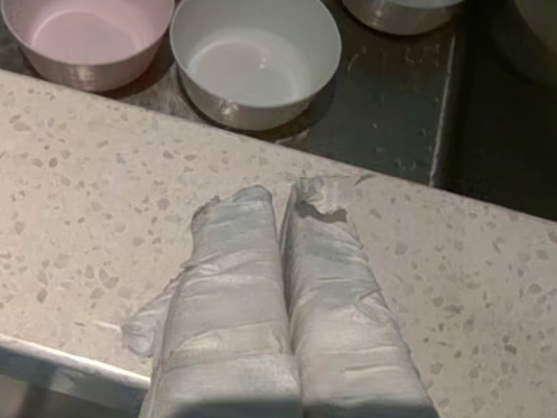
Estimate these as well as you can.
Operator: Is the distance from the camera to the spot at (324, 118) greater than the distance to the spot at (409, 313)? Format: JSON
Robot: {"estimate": true}
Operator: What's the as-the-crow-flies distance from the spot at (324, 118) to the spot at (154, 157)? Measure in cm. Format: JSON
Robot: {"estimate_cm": 32.0}
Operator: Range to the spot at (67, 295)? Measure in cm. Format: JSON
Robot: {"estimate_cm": 21.7}
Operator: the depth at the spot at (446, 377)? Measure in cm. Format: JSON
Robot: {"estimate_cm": 23.0}
